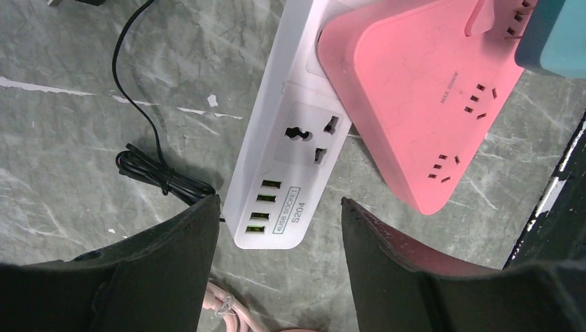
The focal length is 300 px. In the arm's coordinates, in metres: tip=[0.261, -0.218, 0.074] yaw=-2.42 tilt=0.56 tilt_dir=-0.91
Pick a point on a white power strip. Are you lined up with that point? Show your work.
White power strip: pixel (287, 159)
Spot straight below the gripper: (280, 184)
Error right in the image ≈ 0.004 m
Error up in the image ≈ 0.015 m
Image right, in the arm's axes = (cos(yaw), sin(yaw)) = (cos(-2.42), sin(-2.42)) = (-0.751, -0.661)
Image up, in the arm's axes = (-sin(yaw), cos(yaw)) = (0.661, -0.751)
Move = error right × image right + error up × image up = 0.004 × (-0.751, -0.661) + 0.015 × (0.661, -0.751) = (0.007, -0.014) m
New position = tip + move = (0.261, -0.218) + (0.007, -0.014) = (0.268, -0.232) m
Distance to move = √(0.007² + (-0.014)²) = 0.016 m
Lined up (within 0.02 m)? 0.016 < 0.02, so yes
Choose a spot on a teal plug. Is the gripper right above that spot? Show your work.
Teal plug: pixel (553, 34)
Spot straight below the gripper: (280, 184)
Error right in the image ≈ 0.109 m
Error up in the image ≈ 0.077 m
Image right, in the arm's axes = (cos(yaw), sin(yaw)) = (cos(-2.42), sin(-2.42)) = (-0.751, -0.661)
Image up, in the arm's axes = (-sin(yaw), cos(yaw)) = (0.661, -0.751)
Move = error right × image right + error up × image up = 0.109 × (-0.751, -0.661) + 0.077 × (0.661, -0.751) = (-0.031, -0.130) m
New position = tip + move = (0.261, -0.218) + (-0.031, -0.130) = (0.230, -0.348) m
Distance to move = √((-0.031)² + (-0.130)²) = 0.134 m
Lined up (within 0.02 m)? 0.134 ≥ 0.02, so no
